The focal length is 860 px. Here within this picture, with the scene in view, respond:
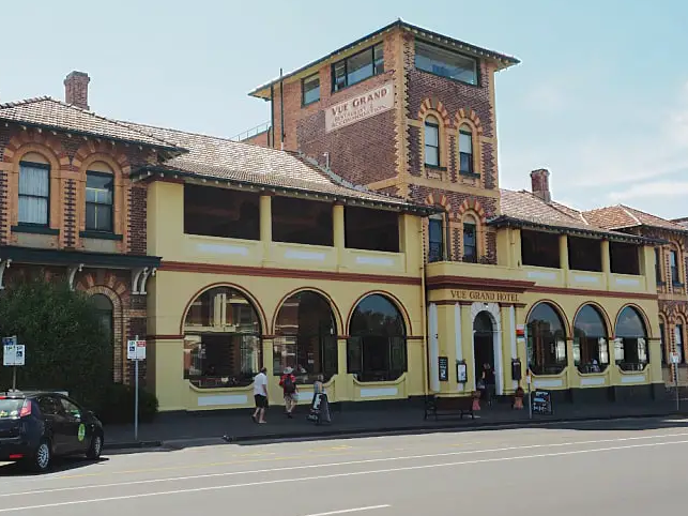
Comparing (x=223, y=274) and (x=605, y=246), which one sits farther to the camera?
(x=605, y=246)

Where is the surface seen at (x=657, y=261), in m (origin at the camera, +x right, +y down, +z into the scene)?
(16.04, 0.19, 44.50)

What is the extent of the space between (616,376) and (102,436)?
1083 inches

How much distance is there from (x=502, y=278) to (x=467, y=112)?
7.04m

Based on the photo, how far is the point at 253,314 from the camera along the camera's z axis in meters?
27.0

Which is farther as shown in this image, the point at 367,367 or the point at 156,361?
the point at 367,367

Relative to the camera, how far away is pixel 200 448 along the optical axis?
1937 centimetres

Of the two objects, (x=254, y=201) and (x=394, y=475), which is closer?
(x=394, y=475)

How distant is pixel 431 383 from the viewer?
31132 mm

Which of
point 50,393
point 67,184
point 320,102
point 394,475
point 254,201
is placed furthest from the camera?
point 320,102

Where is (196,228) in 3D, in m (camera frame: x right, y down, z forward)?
(-5.04, -1.01, 29.37)

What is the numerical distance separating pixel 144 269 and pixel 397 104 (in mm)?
13008

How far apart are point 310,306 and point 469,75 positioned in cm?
1332

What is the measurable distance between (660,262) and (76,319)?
32.8 metres

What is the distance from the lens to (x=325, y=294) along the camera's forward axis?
28716mm

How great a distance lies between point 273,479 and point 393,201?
18.5 metres

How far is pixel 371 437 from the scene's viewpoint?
22.3 meters

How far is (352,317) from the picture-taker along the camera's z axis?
29.4m

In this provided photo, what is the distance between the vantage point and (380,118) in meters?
33.5

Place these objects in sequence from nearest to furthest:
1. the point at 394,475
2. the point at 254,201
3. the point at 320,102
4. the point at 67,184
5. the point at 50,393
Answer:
the point at 394,475 < the point at 50,393 < the point at 67,184 < the point at 254,201 < the point at 320,102

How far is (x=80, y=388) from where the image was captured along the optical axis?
2095 cm

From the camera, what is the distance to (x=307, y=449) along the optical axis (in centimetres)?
1891

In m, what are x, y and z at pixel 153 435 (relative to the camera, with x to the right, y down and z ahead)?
(-4.64, 4.31, 20.94)
